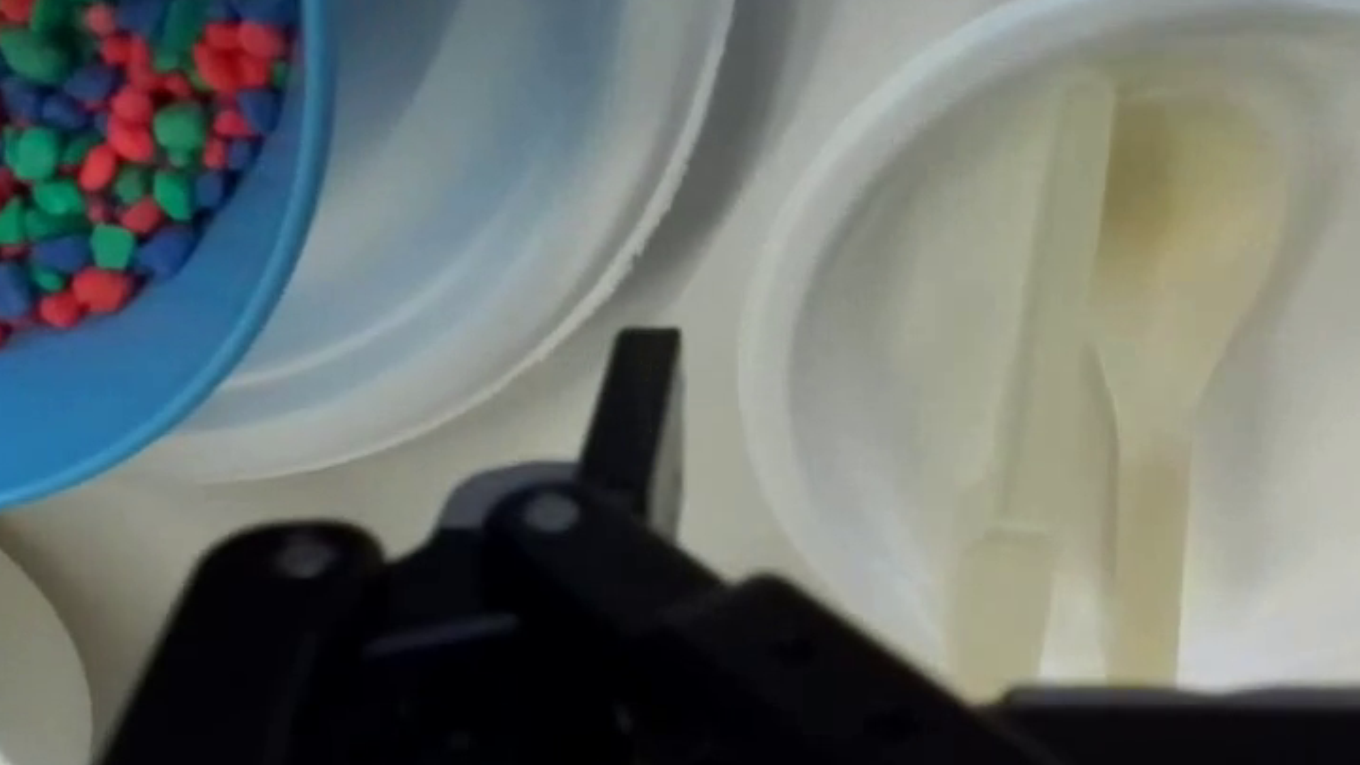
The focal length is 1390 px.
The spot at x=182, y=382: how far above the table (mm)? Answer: 63
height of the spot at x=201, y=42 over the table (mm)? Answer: 40
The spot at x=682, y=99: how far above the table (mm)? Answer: 17
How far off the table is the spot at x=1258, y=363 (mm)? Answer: 0
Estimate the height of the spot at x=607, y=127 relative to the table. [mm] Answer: 18
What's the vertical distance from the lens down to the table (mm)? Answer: 200
